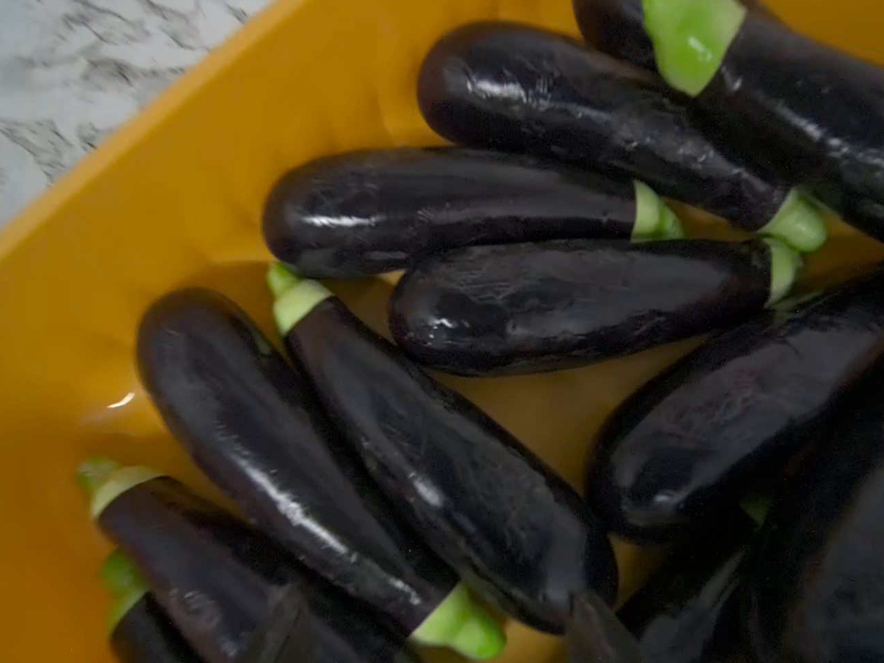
The sideways direction that takes the gripper away from the slim eggplant at (491,507) is left.
The gripper backs away from the dark eggplant at (560,304) by moving to the left.
the on-screen vertical direction for getting the dark eggplant at (560,304) to the slim eggplant at (491,507) is down
